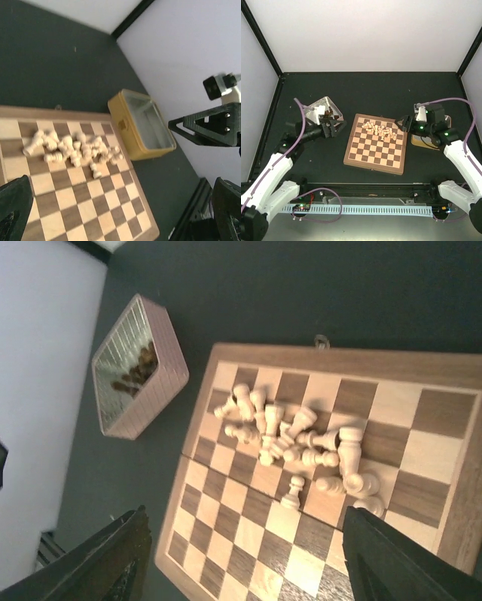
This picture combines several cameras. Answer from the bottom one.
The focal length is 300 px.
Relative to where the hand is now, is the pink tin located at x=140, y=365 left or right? left
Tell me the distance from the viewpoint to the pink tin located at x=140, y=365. 0.486 m
